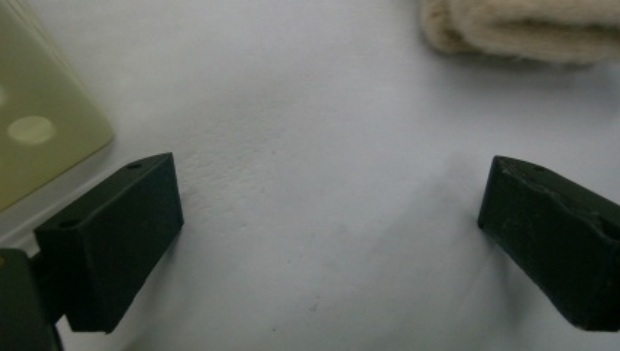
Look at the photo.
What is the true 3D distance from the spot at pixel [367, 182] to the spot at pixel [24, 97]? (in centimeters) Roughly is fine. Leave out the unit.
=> 10
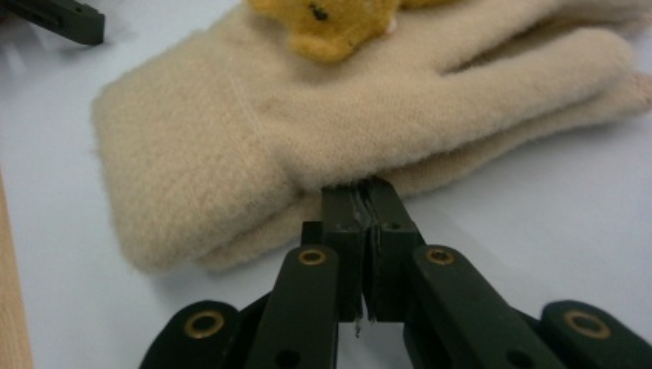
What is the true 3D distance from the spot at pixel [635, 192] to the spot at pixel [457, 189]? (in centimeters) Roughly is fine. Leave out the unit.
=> 6
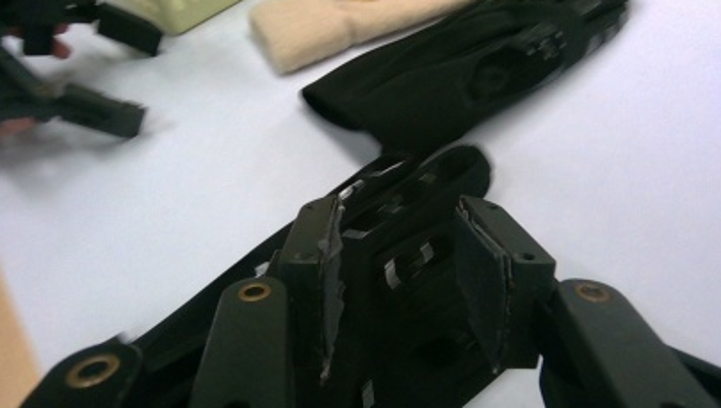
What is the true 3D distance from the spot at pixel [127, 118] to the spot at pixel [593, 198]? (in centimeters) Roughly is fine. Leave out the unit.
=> 25
